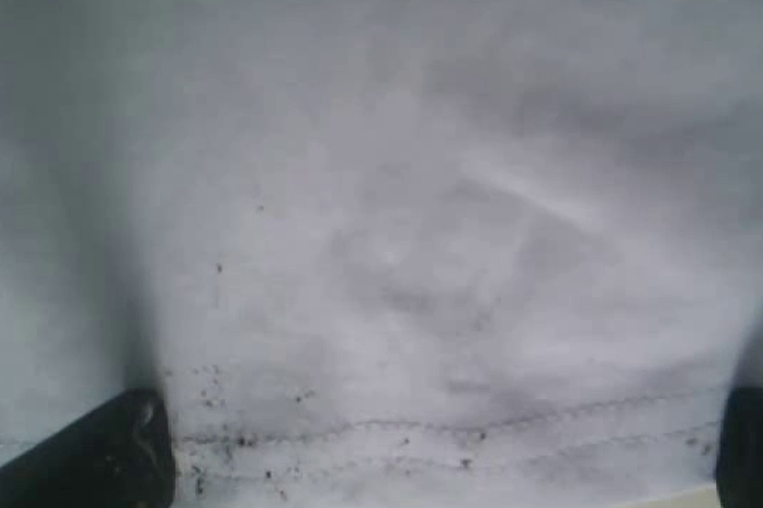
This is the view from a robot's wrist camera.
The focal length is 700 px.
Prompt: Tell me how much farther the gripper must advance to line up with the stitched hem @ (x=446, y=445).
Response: 0.6 centimeters

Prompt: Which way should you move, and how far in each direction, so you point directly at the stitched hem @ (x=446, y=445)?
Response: left 0.1 centimeters, then down 0.5 centimeters

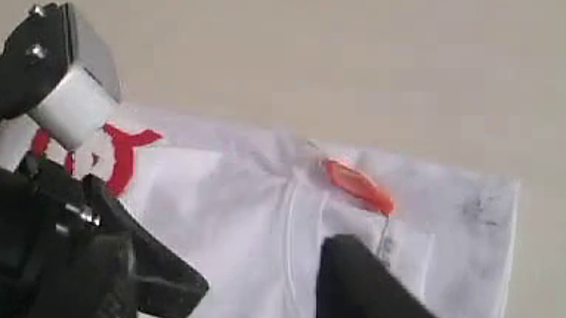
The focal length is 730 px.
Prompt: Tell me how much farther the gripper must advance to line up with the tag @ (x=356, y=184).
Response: 31.5 centimeters

